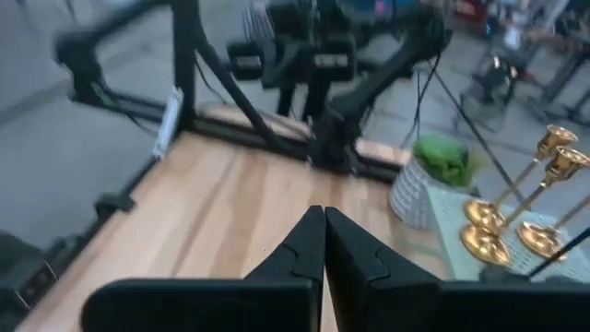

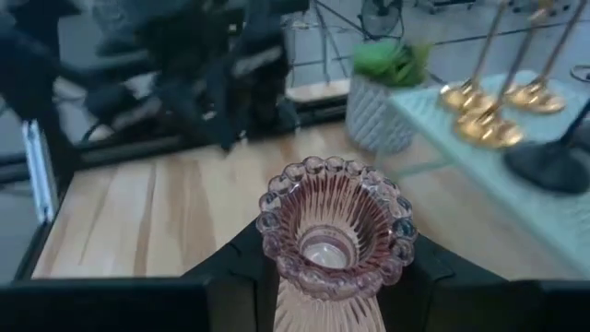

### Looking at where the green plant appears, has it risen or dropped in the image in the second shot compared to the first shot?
risen

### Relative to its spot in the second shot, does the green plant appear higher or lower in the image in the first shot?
lower

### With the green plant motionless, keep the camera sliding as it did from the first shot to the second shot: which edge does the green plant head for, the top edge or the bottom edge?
the top edge

